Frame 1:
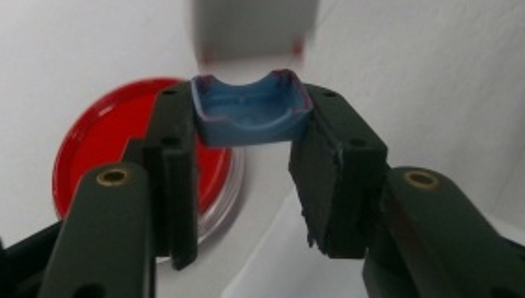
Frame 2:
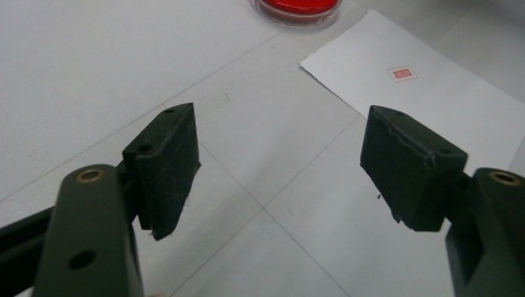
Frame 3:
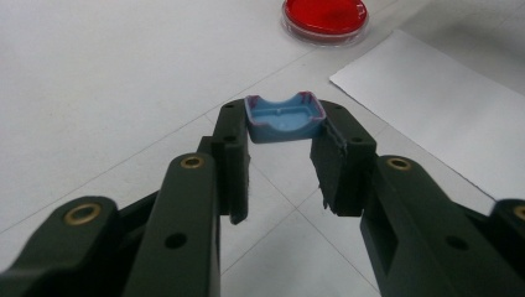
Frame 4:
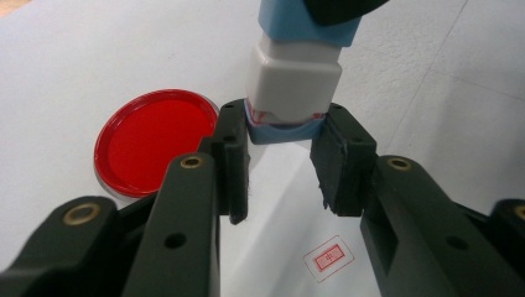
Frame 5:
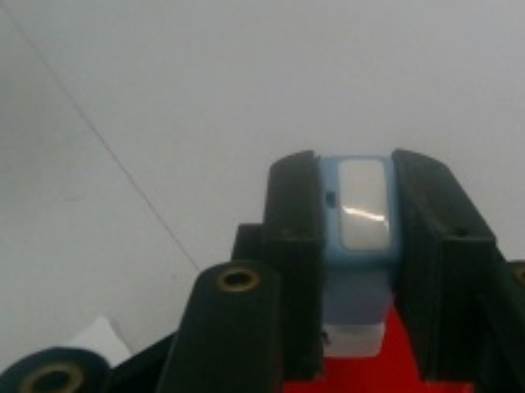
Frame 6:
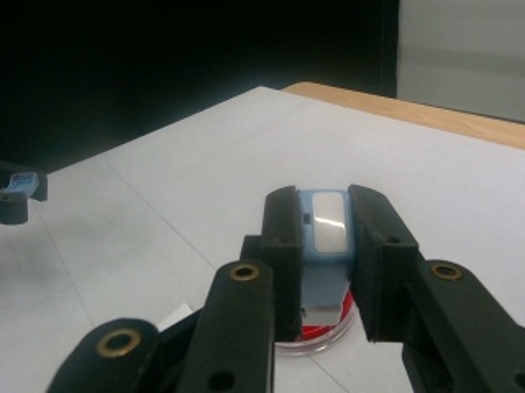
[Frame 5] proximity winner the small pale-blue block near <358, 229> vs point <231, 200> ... The small pale-blue block near <358, 229>.
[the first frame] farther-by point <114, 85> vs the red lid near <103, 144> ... 3.4 centimetres.
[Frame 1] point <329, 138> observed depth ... 8.8 centimetres.
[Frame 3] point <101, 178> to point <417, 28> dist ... 29.9 centimetres.
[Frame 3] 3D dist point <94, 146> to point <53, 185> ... 3.1 centimetres.
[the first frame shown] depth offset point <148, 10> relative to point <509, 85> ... 5.9 centimetres.
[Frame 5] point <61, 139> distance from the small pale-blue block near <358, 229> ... 19.4 centimetres.
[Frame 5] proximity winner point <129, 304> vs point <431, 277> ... Point <431, 277>.
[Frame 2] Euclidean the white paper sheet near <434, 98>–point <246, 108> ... 14.1 centimetres.
